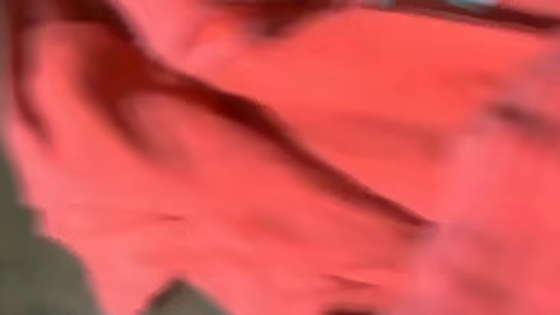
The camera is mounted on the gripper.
Q: Of the surface at x=267, y=36 and the surface at x=141, y=9, which sits deeper in the scene?
A: The surface at x=141, y=9.
Q: So how far away from us is the surface at x=95, y=1 in this picture, in mm?
A: 333 millimeters.
Q: Report the depth value at the surface at x=106, y=239. [mm]
A: 312 millimeters.
Q: Ranking the surface at x=486, y=92 and the surface at x=97, y=195 by distance from the camera, which comes out farther?
A: The surface at x=97, y=195.
Q: The surface at x=16, y=136 — depth, in mm?
A: 323 millimeters.
Q: how far between the surface at x=486, y=92 and the surface at x=16, y=136
[mm]
A: 214 millimeters.
